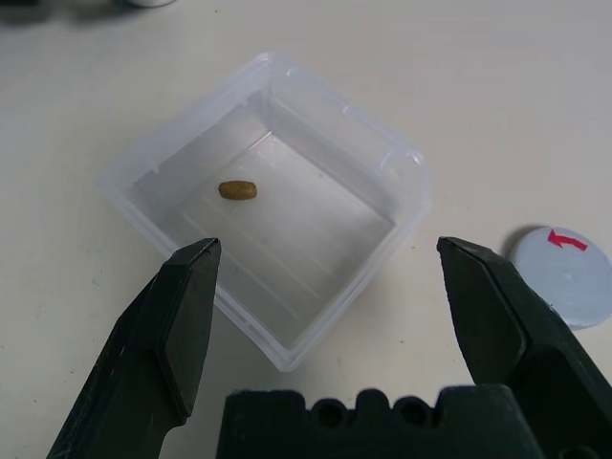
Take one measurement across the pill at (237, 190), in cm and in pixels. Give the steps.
True size ≈ 2.0 cm
Endpoints: (218, 190), (256, 190)
Size in the image = 256 - 218 = 38 px
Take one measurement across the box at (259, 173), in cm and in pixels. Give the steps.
True size ≈ 12.3 cm
Endpoints: (192, 106), (368, 281)
Size in the image = sqrt((368 - 192)^2 + (281 - 106)^2) = 248 px
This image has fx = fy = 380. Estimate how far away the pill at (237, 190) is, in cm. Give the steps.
Distance = focal length * true size / size in the image = 380 * 2.0 / 38 = 20.0 cm
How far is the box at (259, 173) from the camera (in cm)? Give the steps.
Distance = focal length * true size / size in the image = 380 * 12.3 / 248 = 18.8 cm
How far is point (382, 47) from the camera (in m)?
0.262
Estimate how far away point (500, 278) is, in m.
0.092
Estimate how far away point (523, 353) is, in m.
0.076
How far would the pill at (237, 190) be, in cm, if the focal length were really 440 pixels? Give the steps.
Distance = focal length * true size / size in the image = 440 * 2.0 / 38 = 23.2 cm
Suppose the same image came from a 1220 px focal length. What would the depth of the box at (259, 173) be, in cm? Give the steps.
Distance = focal length * true size / size in the image = 1220 * 12.3 / 248 = 60.5 cm
